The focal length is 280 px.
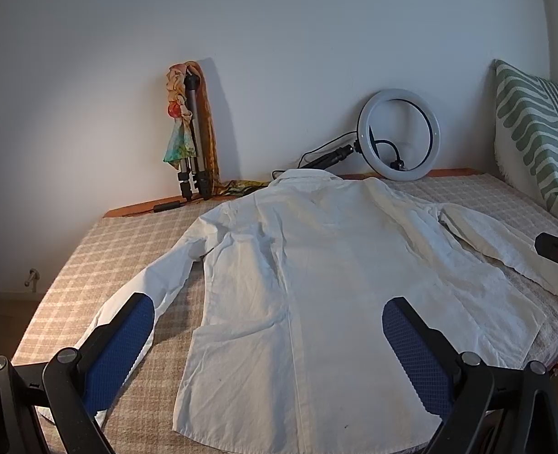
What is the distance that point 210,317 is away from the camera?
0.348 metres

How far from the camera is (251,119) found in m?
0.638

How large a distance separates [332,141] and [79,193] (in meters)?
0.711

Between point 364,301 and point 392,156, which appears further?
point 392,156

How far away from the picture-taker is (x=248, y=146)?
668 millimetres

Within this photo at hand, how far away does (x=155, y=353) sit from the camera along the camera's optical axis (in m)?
0.301

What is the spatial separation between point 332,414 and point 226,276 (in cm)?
25.4

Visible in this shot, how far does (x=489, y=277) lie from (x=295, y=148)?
52.8 cm

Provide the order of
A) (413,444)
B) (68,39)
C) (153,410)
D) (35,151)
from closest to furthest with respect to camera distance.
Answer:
(413,444) → (153,410) → (68,39) → (35,151)

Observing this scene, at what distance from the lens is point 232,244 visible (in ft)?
1.567

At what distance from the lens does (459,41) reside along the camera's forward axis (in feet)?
1.881

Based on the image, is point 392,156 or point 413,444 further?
point 392,156

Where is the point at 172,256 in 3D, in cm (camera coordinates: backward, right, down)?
(-41.8, -16.7, 4.7)

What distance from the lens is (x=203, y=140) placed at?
0.620 m

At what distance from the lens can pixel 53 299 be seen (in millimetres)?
378

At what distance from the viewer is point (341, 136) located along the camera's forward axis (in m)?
0.689

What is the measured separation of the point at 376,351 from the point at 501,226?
16.70 inches

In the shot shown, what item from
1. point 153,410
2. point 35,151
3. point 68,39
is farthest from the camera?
point 35,151

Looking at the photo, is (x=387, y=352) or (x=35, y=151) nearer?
(x=387, y=352)

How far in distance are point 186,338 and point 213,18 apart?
644 mm

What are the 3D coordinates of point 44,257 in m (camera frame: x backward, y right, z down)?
(-0.710, -0.804, 0.108)

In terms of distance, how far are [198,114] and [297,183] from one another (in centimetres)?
28.6

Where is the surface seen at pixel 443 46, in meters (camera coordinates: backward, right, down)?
(-0.582, 0.484, -0.516)
